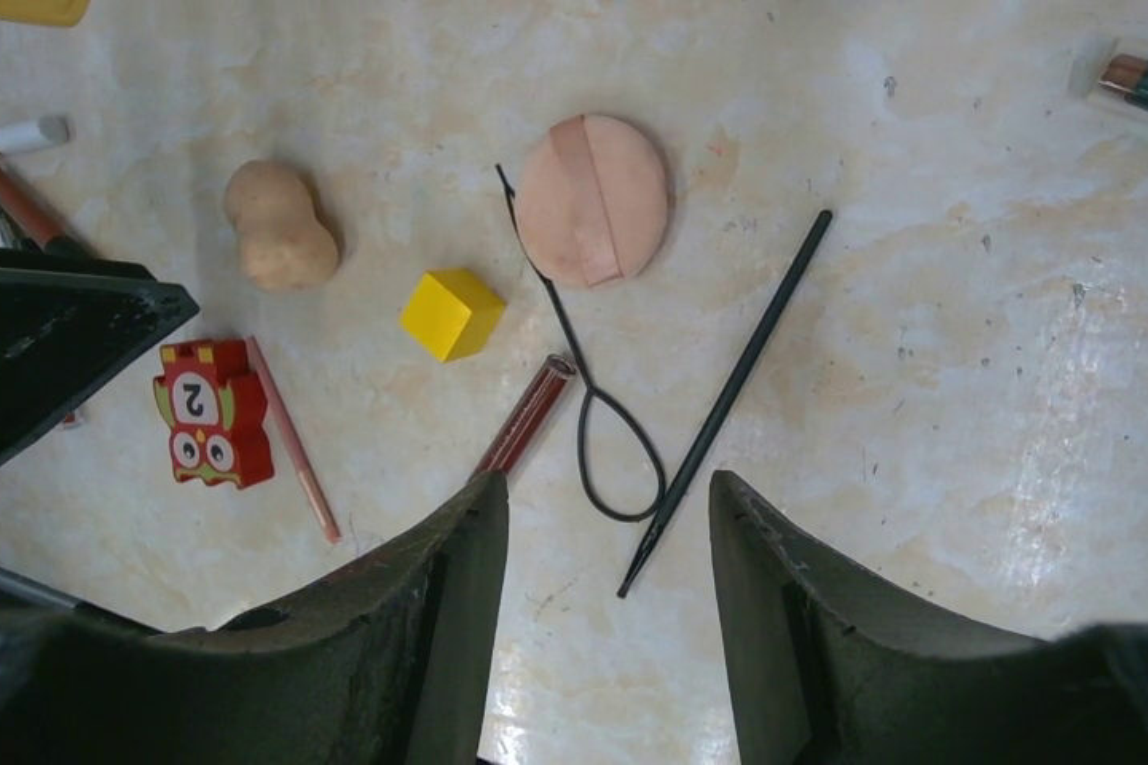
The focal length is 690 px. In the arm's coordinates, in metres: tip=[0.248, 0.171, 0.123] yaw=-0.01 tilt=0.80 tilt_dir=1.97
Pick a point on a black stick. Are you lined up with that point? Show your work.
Black stick: pixel (729, 399)
Going straight down, the gripper lands at: (724, 402)
Offset right in the image ≈ 0.002 m
Offset up in the image ≈ 0.002 m
Image right, in the arm's axes = (cos(yaw), sin(yaw)) = (cos(-0.01), sin(-0.01)) = (1.000, -0.010)
Image up, in the arm's axes = (-sin(yaw), cos(yaw)) = (0.010, 1.000)
Move = offset right × image right + offset up × image up = 0.002 × (1.000, -0.010) + 0.002 × (0.010, 1.000) = (0.002, 0.002) m
Target = tip + move = (0.248, 0.171) + (0.002, 0.002) = (0.250, 0.173) m
Length of the move = √(0.002² + 0.002²) = 0.003 m
Lined up (within 0.02 m)? 0.003 < 0.02, so yes
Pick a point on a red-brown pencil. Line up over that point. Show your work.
Red-brown pencil: pixel (522, 416)
Going straight down, the gripper lands at: (724, 402)
Offset right in the image ≈ -0.079 m
Offset up in the image ≈ -0.011 m
Image right, in the arm's axes = (cos(yaw), sin(yaw)) = (cos(-0.01), sin(-0.01)) = (1.000, -0.010)
Image up, in the arm's axes = (-sin(yaw), cos(yaw)) = (0.010, 1.000)
Move = offset right × image right + offset up × image up = -0.079 × (1.000, -0.010) + (-0.011) × (0.010, 1.000) = (-0.079, -0.010) m
Target = tip + move = (0.248, 0.171) + (-0.079, -0.010) = (0.169, 0.161) m
Length of the move = √((-0.079)² + (-0.010)²) = 0.080 m
Lined up before the move (within 0.02 m)? 0.080 ≥ 0.02, so no
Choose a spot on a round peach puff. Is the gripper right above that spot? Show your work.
Round peach puff: pixel (595, 200)
Going straight down, the gripper lands at: (724, 402)
Offset right in the image ≈ -0.045 m
Offset up in the image ≈ 0.071 m
Image right, in the arm's axes = (cos(yaw), sin(yaw)) = (cos(-0.01), sin(-0.01)) = (1.000, -0.010)
Image up, in the arm's axes = (-sin(yaw), cos(yaw)) = (0.010, 1.000)
Move = offset right × image right + offset up × image up = -0.045 × (1.000, -0.010) + 0.071 × (0.010, 1.000) = (-0.044, 0.071) m
Target = tip + move = (0.248, 0.171) + (-0.044, 0.071) = (0.204, 0.242) m
Length of the move = √((-0.044)² + 0.071²) = 0.084 m
Lined up (within 0.02 m)? 0.084 ≥ 0.02, so no
